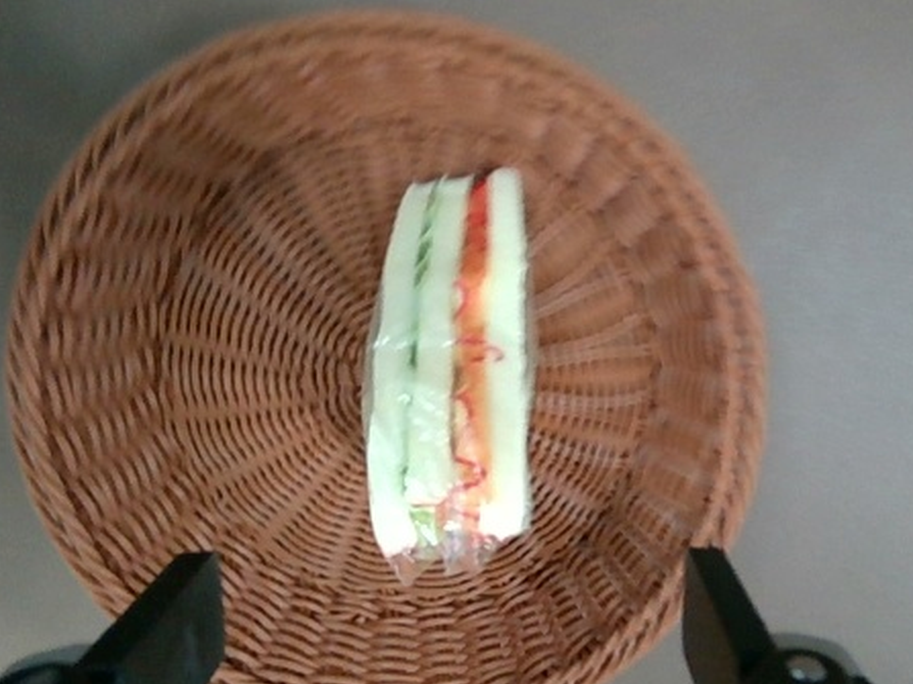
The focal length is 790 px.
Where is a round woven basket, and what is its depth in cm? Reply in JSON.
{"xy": [141, 415], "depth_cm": 34.2}
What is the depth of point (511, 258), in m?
0.29
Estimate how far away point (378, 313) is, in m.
0.28
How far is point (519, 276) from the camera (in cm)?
28.9
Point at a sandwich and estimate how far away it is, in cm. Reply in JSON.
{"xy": [450, 374], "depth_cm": 26.5}
